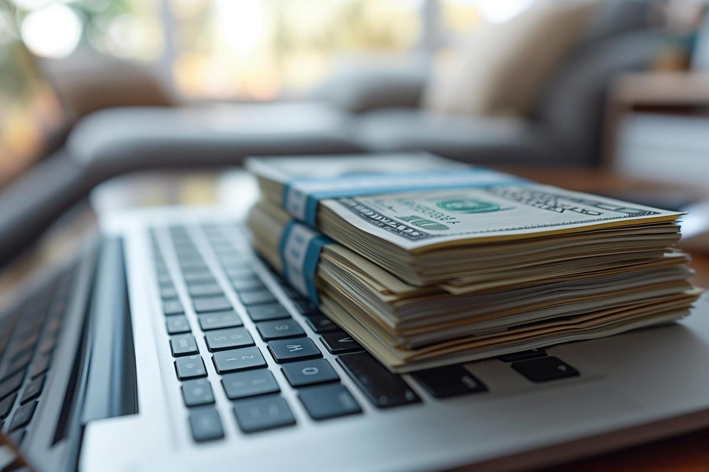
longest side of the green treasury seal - 19mm
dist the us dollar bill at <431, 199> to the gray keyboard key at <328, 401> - 92mm
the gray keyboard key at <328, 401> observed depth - 202mm
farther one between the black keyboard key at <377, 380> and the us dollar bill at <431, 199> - The us dollar bill
